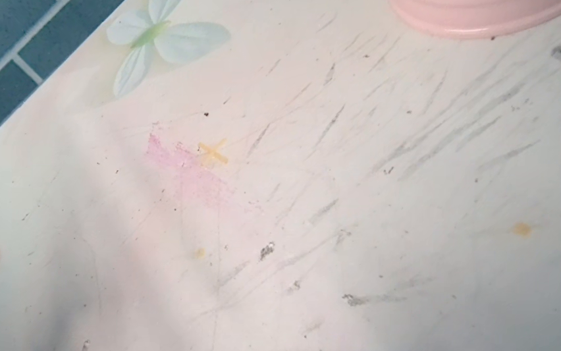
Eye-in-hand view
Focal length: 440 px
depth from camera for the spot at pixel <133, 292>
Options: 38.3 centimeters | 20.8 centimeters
20.8 centimeters
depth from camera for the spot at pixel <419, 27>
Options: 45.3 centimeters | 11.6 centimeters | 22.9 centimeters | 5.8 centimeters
22.9 centimeters
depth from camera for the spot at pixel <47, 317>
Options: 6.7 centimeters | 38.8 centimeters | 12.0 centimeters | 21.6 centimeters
21.6 centimeters
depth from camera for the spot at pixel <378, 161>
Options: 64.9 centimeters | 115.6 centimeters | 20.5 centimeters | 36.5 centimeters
20.5 centimeters
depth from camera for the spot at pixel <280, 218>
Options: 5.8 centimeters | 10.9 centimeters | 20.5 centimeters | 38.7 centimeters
20.5 centimeters
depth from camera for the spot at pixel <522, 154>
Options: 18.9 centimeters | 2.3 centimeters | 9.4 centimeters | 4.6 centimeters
18.9 centimeters
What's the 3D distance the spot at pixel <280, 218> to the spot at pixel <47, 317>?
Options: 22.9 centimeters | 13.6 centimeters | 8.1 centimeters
13.6 centimeters
